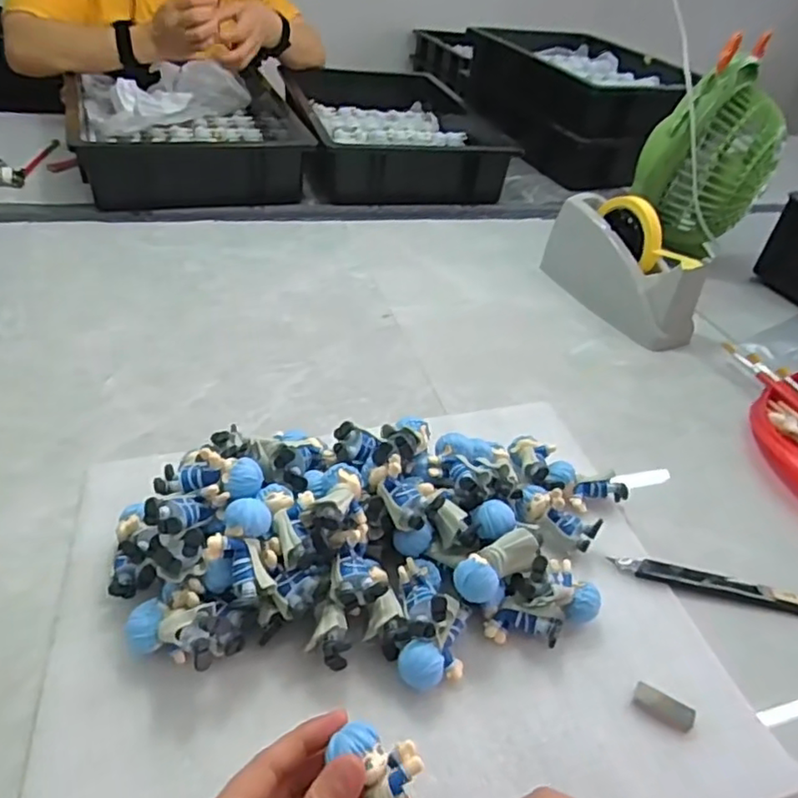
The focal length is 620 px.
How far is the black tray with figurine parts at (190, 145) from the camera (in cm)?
94.7
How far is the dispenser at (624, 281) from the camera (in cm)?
73.6
